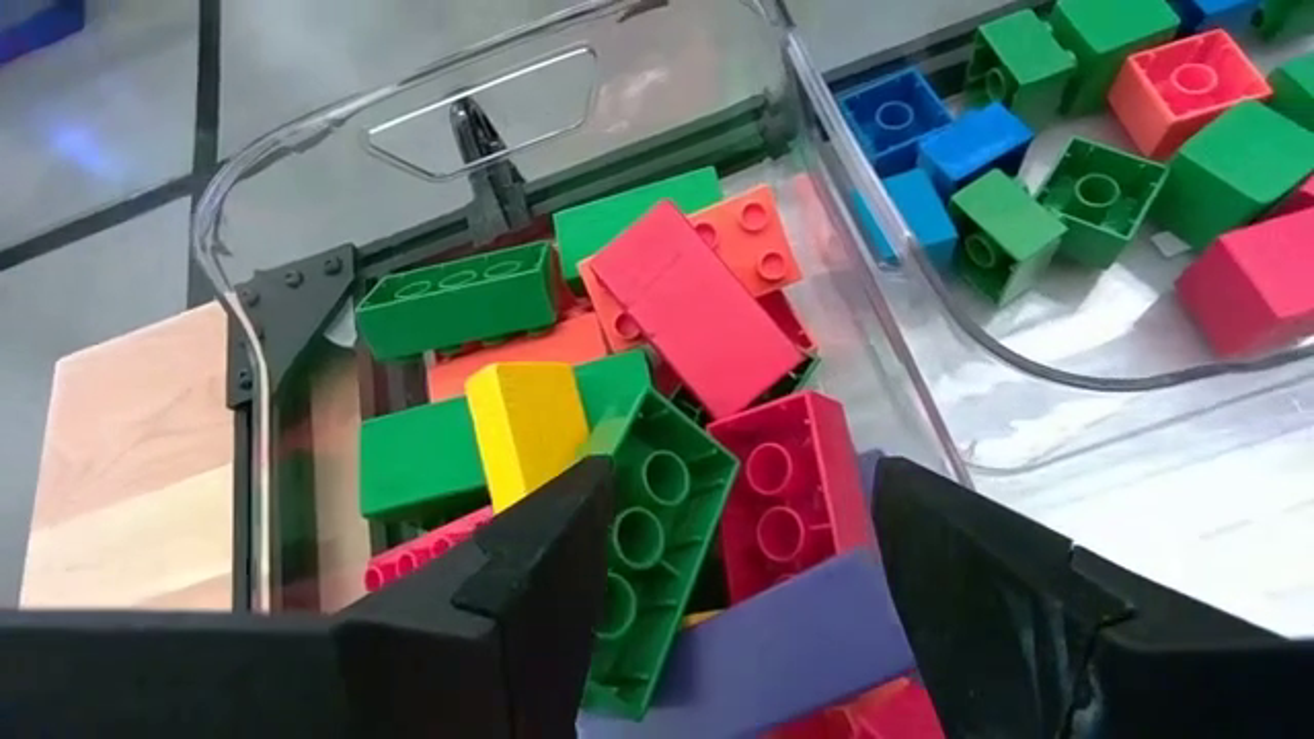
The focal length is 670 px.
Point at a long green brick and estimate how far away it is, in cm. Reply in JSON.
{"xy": [456, 300], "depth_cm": 21.7}
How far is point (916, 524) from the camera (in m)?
0.088
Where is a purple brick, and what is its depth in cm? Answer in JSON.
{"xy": [791, 637], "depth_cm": 13.3}
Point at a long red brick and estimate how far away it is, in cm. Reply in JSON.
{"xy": [699, 308], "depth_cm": 18.6}
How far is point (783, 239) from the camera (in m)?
0.210
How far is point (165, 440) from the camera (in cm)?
30.1
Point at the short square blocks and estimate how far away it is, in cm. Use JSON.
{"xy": [1099, 202], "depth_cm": 22.7}
